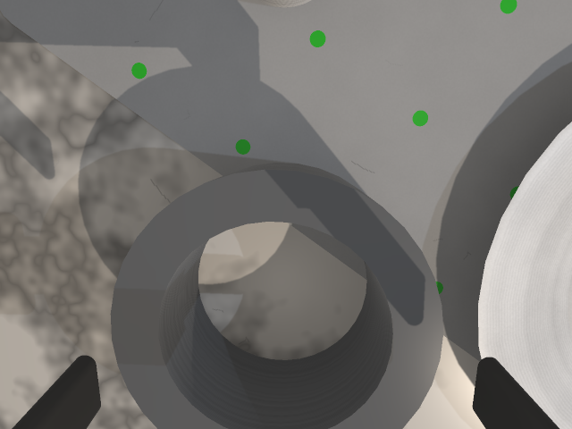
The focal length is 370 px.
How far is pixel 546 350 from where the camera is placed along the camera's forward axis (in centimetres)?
15.9

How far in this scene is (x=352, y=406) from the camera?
12.8 cm

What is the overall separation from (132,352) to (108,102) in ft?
0.335

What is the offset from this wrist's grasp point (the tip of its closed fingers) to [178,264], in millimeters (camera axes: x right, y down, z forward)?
(-34, -29, 17)

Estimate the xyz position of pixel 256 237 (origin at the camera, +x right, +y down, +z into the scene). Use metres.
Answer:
(-0.013, 0.010, 0.166)

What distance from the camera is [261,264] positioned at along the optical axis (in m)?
0.168

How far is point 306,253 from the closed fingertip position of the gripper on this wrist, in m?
0.072

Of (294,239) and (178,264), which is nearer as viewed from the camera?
(178,264)

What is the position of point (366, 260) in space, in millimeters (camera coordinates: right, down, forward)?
(25, 14, 115)

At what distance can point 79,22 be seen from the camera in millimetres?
151

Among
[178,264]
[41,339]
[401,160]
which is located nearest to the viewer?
[178,264]

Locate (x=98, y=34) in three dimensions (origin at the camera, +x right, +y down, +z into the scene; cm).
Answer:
(-7.6, -7.3, 15.2)

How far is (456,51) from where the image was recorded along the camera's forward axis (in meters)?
0.148

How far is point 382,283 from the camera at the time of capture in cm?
11.6

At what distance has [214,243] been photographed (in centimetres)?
16.7

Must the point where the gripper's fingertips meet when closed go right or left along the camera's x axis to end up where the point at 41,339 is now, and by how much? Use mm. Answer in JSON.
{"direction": "left", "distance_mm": 117}

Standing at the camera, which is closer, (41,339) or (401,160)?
(401,160)

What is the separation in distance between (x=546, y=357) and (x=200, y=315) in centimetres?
14.9

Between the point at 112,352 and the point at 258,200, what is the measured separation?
0.401 feet

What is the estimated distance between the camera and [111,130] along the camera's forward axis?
0.160 metres

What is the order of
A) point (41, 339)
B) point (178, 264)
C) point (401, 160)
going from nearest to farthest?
point (178, 264), point (401, 160), point (41, 339)

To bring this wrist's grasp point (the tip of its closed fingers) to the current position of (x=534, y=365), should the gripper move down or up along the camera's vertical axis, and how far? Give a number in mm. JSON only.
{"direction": "down", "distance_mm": 18}

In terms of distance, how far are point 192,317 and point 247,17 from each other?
12.4 cm

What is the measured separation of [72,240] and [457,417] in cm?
19.8

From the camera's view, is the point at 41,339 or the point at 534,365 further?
the point at 41,339

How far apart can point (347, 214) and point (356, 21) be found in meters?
0.084

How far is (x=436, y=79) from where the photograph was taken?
0.150 m
